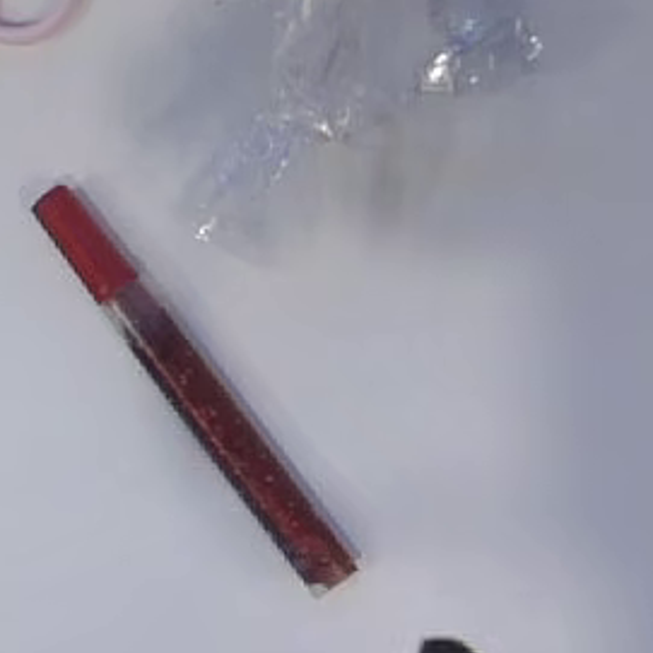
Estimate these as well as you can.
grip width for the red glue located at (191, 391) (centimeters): 1.6
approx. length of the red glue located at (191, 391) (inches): 5.2
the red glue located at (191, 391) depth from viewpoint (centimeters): 31.6
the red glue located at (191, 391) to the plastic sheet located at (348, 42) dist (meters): 0.097
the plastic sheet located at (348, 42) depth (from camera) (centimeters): 30.0
